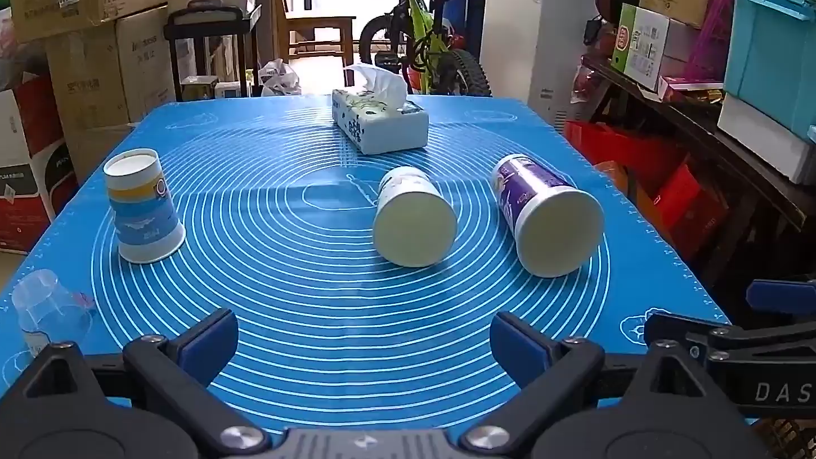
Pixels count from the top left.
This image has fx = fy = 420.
1. Consider the tissue box at 380,130. Is the white paper cup at 145,216 to its right or its left in the image?
A) left
B) right
A)
2. Along the camera's axes, how far is it from the purple paper cup at 555,221 to the tissue box at 380,130 in each of left/right, up/down and forward/back?
A) 13 cm right; 11 cm down; 19 cm forward
B) 13 cm left; 11 cm up; 19 cm forward
C) 13 cm left; 11 cm down; 19 cm forward
D) 13 cm right; 11 cm up; 19 cm forward
B)
3. Considering only the image's vertical axis, to reach the white paper cup at 145,216, which way does the tissue box at 380,130 need to move?
A) up
B) down
B)
4. Does the tissue box at 380,130 come in wider than 3 cm?
A) Yes
B) No
A)
5. Does moving the white paper cup at 145,216 to where the tissue box at 380,130 is mean moving it farther from the camera or closer to the camera?
A) farther
B) closer
A)
